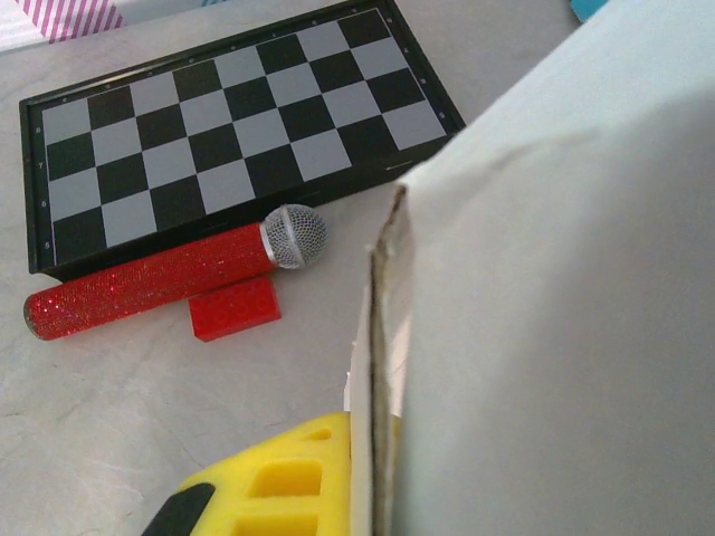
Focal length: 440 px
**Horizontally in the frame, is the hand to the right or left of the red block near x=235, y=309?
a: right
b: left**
a

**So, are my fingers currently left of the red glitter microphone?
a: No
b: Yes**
a

